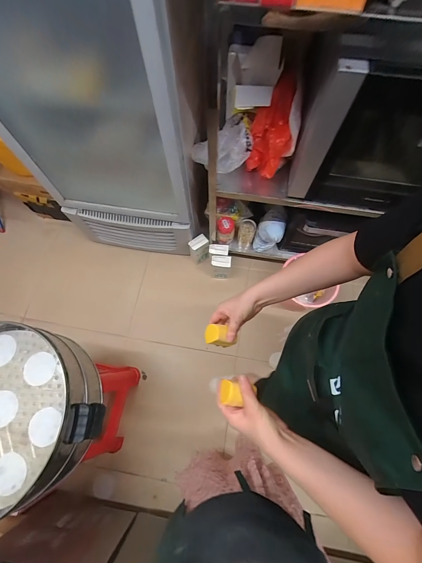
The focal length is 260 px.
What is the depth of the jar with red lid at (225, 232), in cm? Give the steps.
Edges: (225, 215), (225, 244)
Physical size ≈ 15.5 cm
Size in the image = 244 − 215 = 29 px
Depth = focal length × physical size / size in the image = 260 × 15.5 / 29 = 139.0 cm
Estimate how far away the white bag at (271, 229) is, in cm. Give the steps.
Edges: (278, 207), (264, 251)
Physical size ≈ 24.9 cm
Size in the image = √((278 − 264)² + (251 − 207)²) = 46 px
Depth = focal length × physical size / size in the image = 260 × 24.9 / 46 = 140.7 cm
